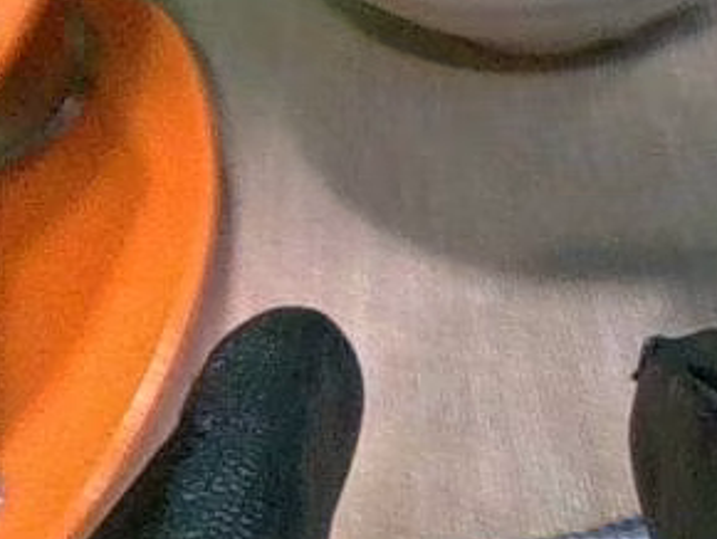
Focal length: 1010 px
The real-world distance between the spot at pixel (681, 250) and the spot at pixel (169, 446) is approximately 14.7 centimetres.
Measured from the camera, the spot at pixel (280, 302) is 21.2 centimetres away.
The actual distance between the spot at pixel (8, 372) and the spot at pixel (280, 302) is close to 5.6 centimetres.
